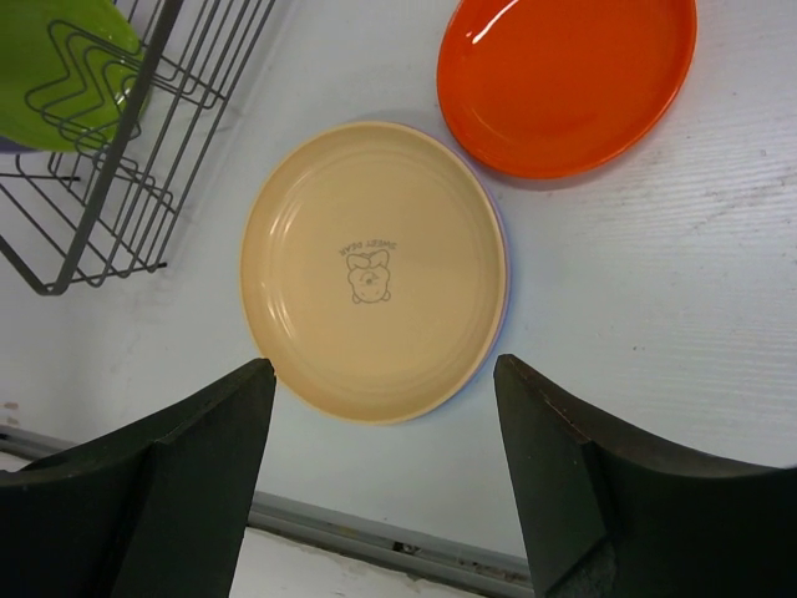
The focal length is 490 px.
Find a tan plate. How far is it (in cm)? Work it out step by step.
Pixel: (374, 268)
Endpoints: (374, 122), (374, 421)
Apparent size = 421 - 122 = 299 px
Physical size ≈ 19.6 cm
Depth = focal length · physical size / apparent size = 490 · 19.6 / 299 = 32.1 cm
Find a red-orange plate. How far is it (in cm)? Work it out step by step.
Pixel: (567, 81)
Endpoints: (437, 89), (679, 89)
Apparent size = 679 - 437 = 242 px
Physical size ≈ 14.2 cm
Depth = focal length · physical size / apparent size = 490 · 14.2 / 242 = 28.8 cm
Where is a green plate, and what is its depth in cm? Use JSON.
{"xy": [50, 62], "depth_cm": 40.8}
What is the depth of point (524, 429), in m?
0.114
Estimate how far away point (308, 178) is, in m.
0.350
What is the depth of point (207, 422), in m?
0.098
